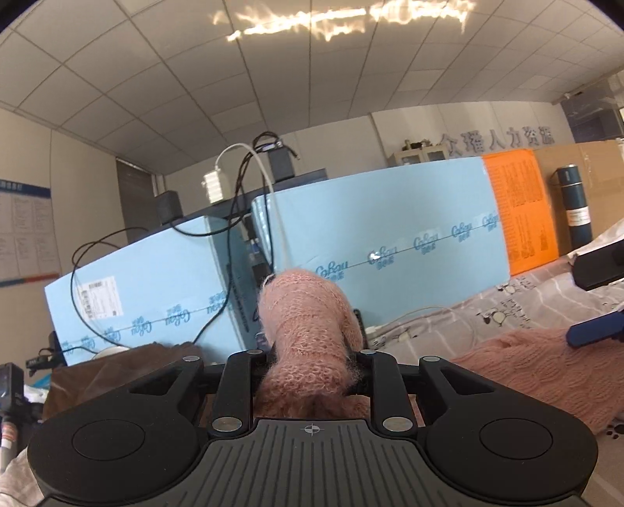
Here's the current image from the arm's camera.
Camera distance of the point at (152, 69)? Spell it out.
five feet
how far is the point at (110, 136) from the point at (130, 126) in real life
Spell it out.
one foot
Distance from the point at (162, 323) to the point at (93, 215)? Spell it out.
nine feet
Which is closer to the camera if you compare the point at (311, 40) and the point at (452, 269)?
the point at (452, 269)
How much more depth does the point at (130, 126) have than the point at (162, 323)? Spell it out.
six feet
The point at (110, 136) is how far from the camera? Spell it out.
eight feet
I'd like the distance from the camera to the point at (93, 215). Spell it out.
seven feet
